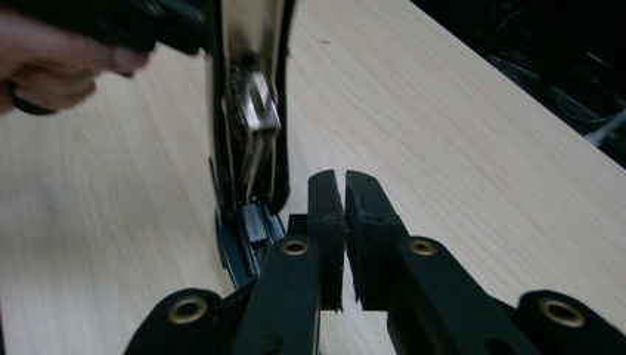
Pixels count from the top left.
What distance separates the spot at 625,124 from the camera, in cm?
It's 130.7 centimetres away.
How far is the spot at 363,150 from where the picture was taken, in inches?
Looks like 13.4 inches.
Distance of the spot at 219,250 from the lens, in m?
Depth: 0.249 metres.
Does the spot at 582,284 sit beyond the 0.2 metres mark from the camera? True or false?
true
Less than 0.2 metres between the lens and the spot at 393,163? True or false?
false
